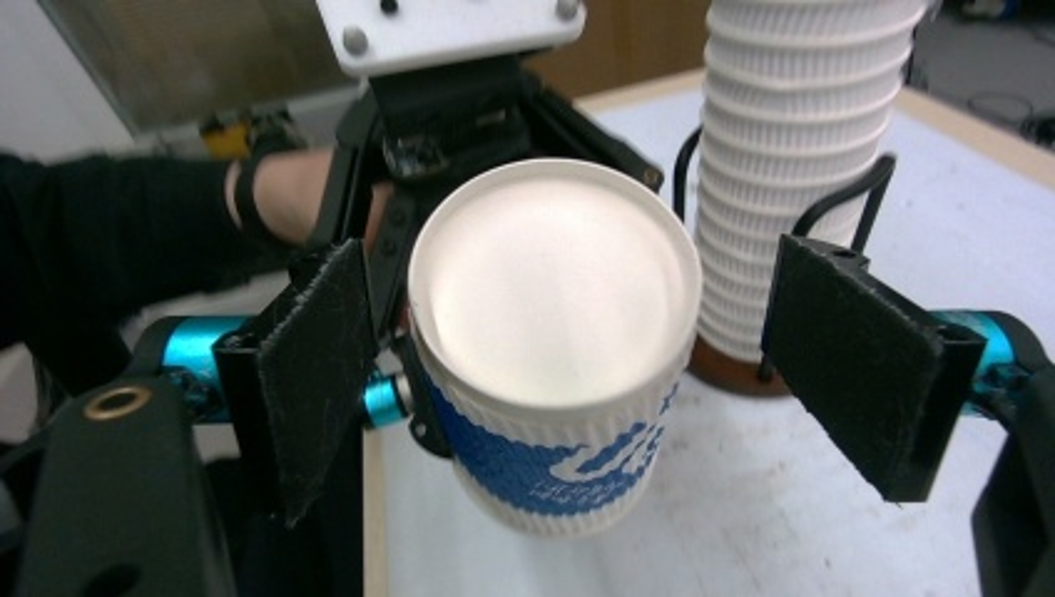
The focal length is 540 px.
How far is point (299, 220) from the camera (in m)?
0.282
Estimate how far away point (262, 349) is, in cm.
6.7
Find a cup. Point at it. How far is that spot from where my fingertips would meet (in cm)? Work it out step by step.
Where the fingertips would meet: pixel (570, 329), depth ~ 11.2 cm
Cup: pixel (556, 282), depth ~ 11.7 cm
Ahead = object depth - fingertip depth = 11.7 - 11.2 = 0.5 cm
Right of the fingertips ~ -0.3 cm
Down from the fingertips ~ -1.0 cm
Total distance = sqrt(ahead**2 + right**2 + down**2) = sqrt(0.5**2 + (-0.3)**2 + (-1.0)**2) = 1.2 cm
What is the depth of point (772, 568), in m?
0.240
